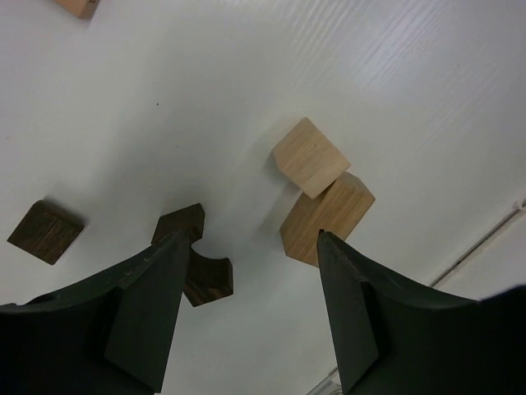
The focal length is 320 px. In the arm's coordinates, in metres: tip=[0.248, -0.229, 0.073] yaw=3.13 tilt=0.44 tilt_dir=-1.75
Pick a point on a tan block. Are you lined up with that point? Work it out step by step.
Tan block: at (306, 155)
Spot straight below the gripper: (246, 183)
Offset right in the picture ≈ 0.032 m
Offset up in the picture ≈ 0.027 m
Picture right, in the arm's axes = (cos(yaw), sin(yaw)) = (cos(3.13), sin(3.13)) = (-1.000, 0.012)
Picture up, in the arm's axes = (-sin(yaw), cos(yaw)) = (-0.012, -1.000)
Move = offset right × picture right + offset up × picture up = 0.032 × (-1.000, 0.012) + 0.027 × (-0.012, -1.000) = (-0.032, -0.027) m
Target = tip + move = (0.248, -0.229) + (-0.032, -0.027) = (0.216, -0.256) m
Length of the move = √((-0.032)² + (-0.027)²) = 0.042 m
Lined up (within 0.02 m)? 0.042 ≥ 0.02, so no
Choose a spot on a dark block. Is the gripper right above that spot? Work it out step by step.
Dark block: at (48, 230)
Spot straight below the gripper: (246, 183)
Offset right in the picture ≈ -0.121 m
Offset up in the picture ≈ -0.017 m
Picture right, in the arm's axes = (cos(yaw), sin(yaw)) = (cos(3.13), sin(3.13)) = (-1.000, 0.012)
Picture up, in the arm's axes = (-sin(yaw), cos(yaw)) = (-0.012, -1.000)
Move = offset right × picture right + offset up × picture up = -0.121 × (-1.000, 0.012) + (-0.017) × (-0.012, -1.000) = (0.121, 0.016) m
Target = tip + move = (0.248, -0.229) + (0.121, 0.016) = (0.369, -0.213) m
Length of the move = √(0.121² + 0.016²) = 0.122 m
Lined up (within 0.02 m)? 0.122 ≥ 0.02, so no
